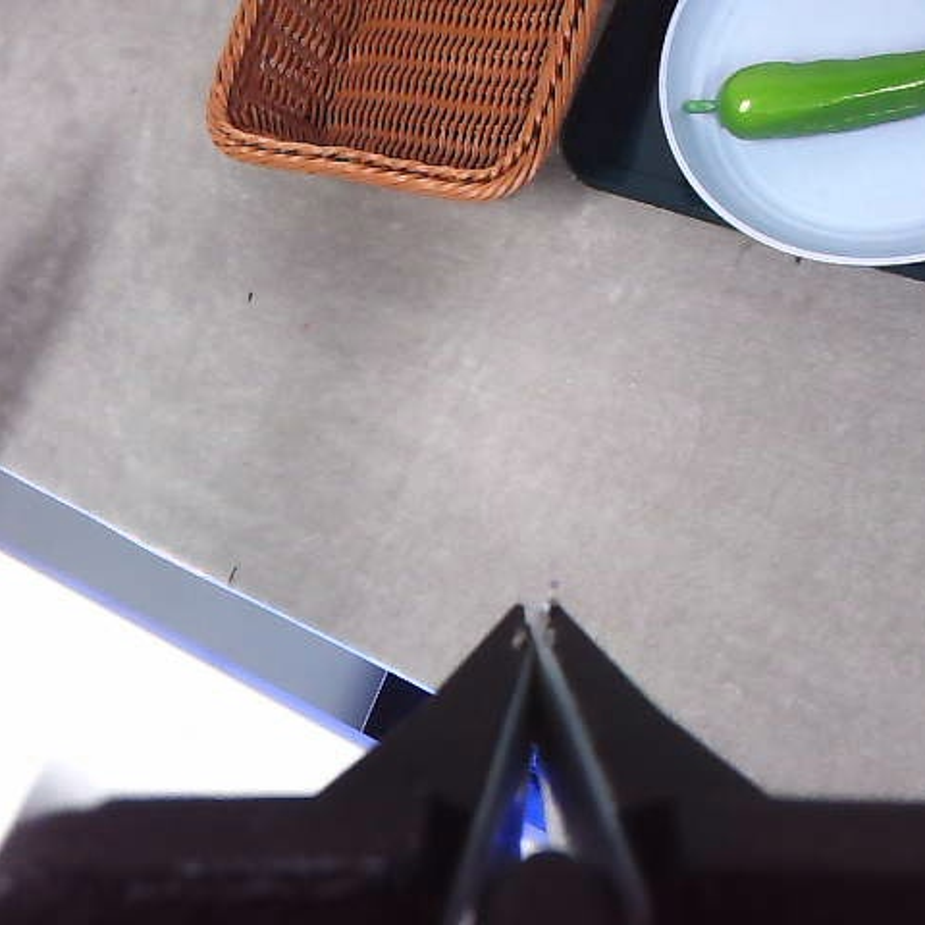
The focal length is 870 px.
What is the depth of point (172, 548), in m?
0.478
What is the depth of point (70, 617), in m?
0.597
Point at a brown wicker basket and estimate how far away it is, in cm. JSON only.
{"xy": [407, 89], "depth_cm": 46.6}
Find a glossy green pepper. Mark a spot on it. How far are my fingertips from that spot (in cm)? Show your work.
Where the fingertips would meet: pixel (542, 668), depth ~ 12.3 cm
Glossy green pepper: pixel (885, 81), depth ~ 37.1 cm
Forward = object depth - fingertip depth = 37.1 - 12.3 = 24.8 cm
Right of the fingertips ~ 14.8 cm
Down from the fingertips ~ -19.0 cm
Straight-line distance = sqrt(forward**2 + right**2 + down**2) = sqrt(24.8**2 + 14.8**2 + (-19.0)**2) = 34.6 cm
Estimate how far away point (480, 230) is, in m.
0.455
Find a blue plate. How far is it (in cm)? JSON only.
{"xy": [906, 184], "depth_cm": 38.5}
